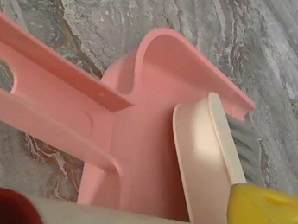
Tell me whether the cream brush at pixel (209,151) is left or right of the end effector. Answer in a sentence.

With the gripper as reference, the cream brush at pixel (209,151) sits to the right.

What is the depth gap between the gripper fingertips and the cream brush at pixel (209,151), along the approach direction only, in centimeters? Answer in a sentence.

Along the tool axis, the cream brush at pixel (209,151) sits beyond the tool tip by 5.5 cm.

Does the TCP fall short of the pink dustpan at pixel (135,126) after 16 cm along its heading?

No

